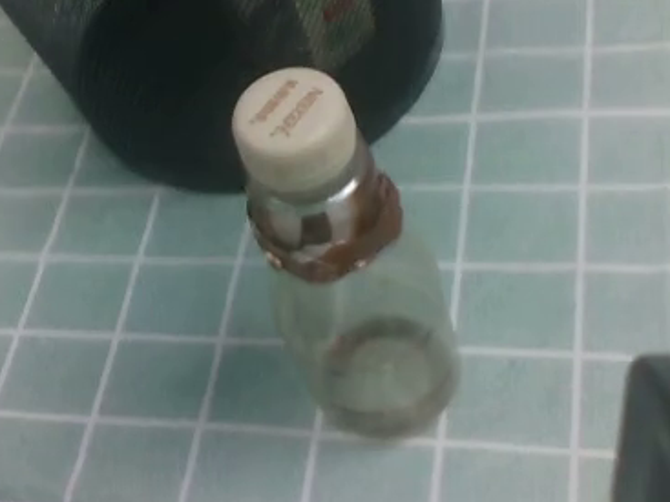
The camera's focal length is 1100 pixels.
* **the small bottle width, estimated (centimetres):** 4.5
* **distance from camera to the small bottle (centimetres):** 33.5
